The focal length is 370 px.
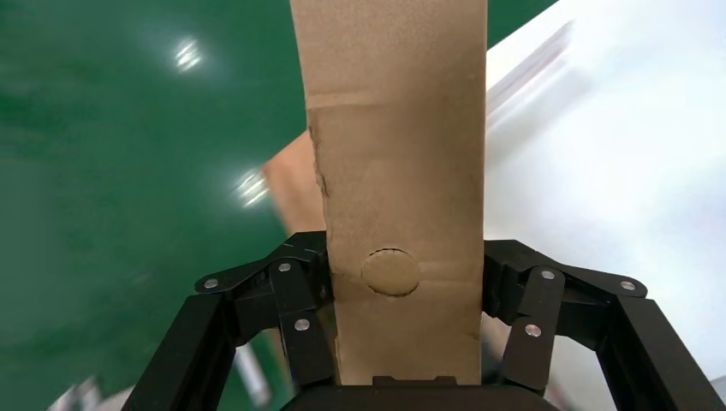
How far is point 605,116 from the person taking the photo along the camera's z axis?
46.9 cm

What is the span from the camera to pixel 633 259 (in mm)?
472

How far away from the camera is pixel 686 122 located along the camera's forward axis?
441 mm

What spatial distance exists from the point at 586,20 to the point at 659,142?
0.177 metres

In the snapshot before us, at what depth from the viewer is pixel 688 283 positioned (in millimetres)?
456

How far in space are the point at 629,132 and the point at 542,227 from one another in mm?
157

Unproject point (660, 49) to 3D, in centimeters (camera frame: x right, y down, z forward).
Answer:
(35.7, -19.4, 44.5)

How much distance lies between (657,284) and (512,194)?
0.209 metres

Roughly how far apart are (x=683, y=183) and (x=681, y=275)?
0.114 metres

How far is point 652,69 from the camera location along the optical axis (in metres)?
0.449

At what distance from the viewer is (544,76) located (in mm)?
485

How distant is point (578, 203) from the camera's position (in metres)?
0.487

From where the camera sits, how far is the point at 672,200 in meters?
0.450

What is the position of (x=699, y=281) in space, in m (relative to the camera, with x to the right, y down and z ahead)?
(0.410, 0.087, 0.451)

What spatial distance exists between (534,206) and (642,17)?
0.258 m

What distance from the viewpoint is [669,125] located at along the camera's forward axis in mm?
447

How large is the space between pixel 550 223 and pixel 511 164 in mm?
94

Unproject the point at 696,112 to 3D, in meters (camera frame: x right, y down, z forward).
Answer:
(0.394, -0.116, 0.437)
